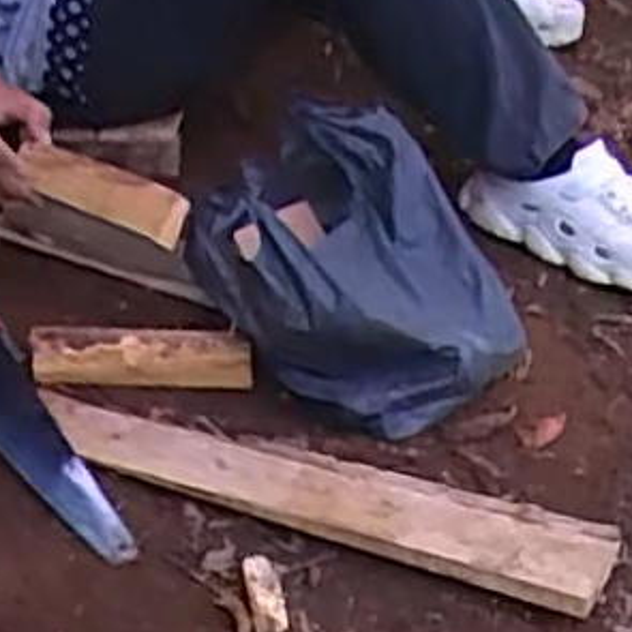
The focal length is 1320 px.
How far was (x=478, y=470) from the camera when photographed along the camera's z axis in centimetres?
103.5

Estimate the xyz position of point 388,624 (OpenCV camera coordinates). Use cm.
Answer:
(5.1, 21.5, 90.1)

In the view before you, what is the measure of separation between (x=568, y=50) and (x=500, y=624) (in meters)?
1.32

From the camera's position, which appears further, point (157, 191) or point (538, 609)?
point (157, 191)

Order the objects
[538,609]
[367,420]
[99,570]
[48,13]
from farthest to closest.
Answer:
[48,13]
[367,420]
[99,570]
[538,609]

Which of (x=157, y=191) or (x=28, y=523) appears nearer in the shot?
(x=28, y=523)

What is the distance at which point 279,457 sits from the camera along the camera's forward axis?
3.455ft

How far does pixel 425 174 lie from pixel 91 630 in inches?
20.32

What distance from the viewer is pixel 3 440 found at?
1.08 meters

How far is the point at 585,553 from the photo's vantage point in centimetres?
89.7

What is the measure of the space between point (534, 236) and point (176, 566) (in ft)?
1.93

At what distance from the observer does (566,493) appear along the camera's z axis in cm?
101.6

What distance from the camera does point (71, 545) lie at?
3.233 feet

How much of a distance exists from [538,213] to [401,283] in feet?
0.98

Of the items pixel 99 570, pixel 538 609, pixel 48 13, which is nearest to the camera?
pixel 538 609

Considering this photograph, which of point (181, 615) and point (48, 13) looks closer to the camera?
point (181, 615)

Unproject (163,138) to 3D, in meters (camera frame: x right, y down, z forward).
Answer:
(-0.169, -0.196, 1.503)

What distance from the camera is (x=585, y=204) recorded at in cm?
133.3

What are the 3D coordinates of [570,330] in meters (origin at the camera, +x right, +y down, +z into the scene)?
(0.240, 0.015, 1.239)

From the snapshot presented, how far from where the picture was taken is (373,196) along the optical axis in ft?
3.88

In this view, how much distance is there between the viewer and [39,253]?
1.36 meters

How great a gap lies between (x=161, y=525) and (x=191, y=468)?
54 millimetres

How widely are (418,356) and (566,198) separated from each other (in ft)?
1.16
